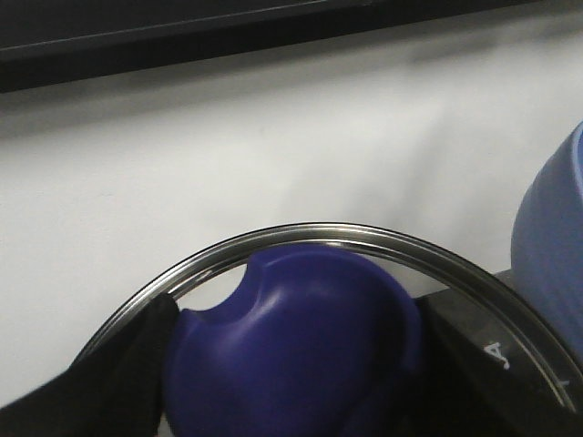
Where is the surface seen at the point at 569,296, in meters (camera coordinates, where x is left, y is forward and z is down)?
(-0.125, 0.203, 0.043)

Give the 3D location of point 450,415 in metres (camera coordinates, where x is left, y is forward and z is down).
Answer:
(-0.030, 0.085, 0.040)

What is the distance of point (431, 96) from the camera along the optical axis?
1.262ft

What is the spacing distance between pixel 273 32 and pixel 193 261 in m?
0.16

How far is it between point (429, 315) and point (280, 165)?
28.0 cm

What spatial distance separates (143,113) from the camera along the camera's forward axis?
0.32 meters

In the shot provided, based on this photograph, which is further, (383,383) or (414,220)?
(414,220)

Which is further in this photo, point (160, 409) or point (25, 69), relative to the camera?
point (25, 69)

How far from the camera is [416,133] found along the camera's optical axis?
0.40m

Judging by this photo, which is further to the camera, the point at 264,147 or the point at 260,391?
the point at 264,147

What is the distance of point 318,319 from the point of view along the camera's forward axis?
0.11m

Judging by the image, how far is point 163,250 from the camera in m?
0.38

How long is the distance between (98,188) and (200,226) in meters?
0.09

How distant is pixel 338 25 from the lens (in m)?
0.28

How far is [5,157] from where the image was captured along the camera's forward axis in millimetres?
308

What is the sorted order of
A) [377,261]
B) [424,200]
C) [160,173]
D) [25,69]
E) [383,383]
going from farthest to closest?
[424,200], [160,173], [25,69], [377,261], [383,383]

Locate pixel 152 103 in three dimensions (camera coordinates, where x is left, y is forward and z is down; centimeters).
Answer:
(9.9, 32.1, -6.9)

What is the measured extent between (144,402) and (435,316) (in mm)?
64

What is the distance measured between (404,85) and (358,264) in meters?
0.29

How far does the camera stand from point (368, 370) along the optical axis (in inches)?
4.09

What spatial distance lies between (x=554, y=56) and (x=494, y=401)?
0.42 m

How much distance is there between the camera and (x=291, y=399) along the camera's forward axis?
0.10 metres

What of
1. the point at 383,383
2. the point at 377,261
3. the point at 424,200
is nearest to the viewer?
the point at 383,383
